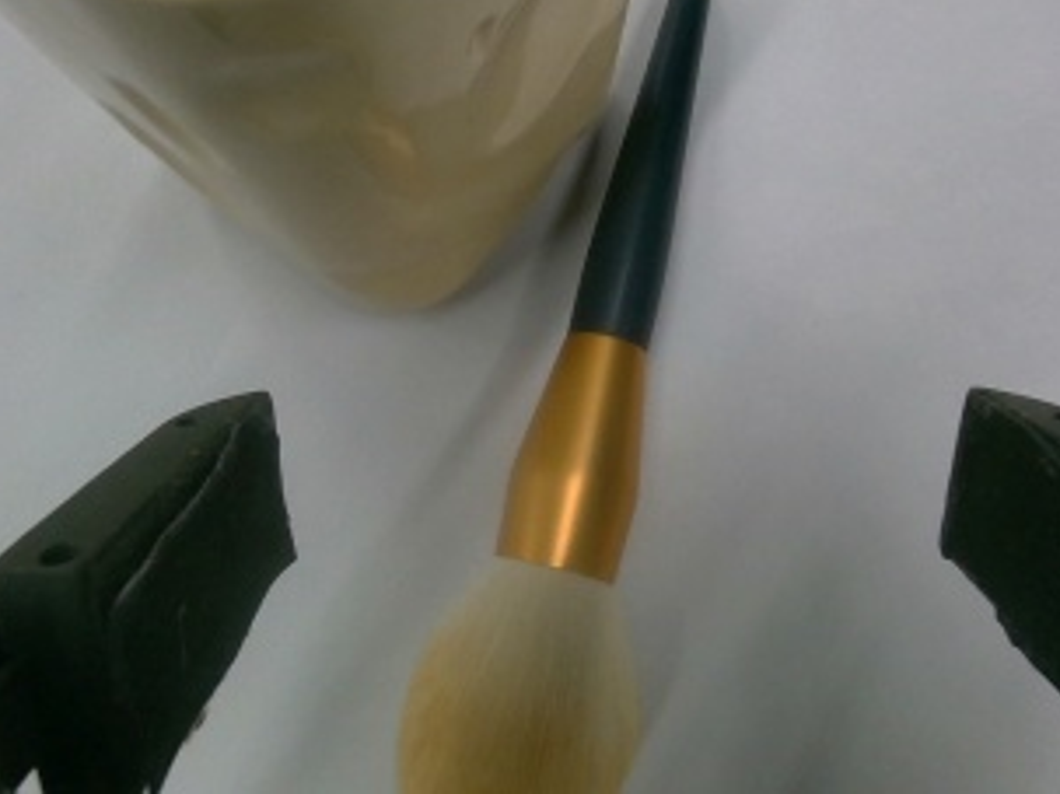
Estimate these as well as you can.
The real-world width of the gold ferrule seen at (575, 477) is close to 2.2 centimetres.
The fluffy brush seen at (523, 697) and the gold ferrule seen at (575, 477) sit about 3.8 centimetres from each other.
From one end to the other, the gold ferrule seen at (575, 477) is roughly 4.4 centimetres.
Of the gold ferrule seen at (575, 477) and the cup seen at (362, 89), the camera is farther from the gold ferrule.
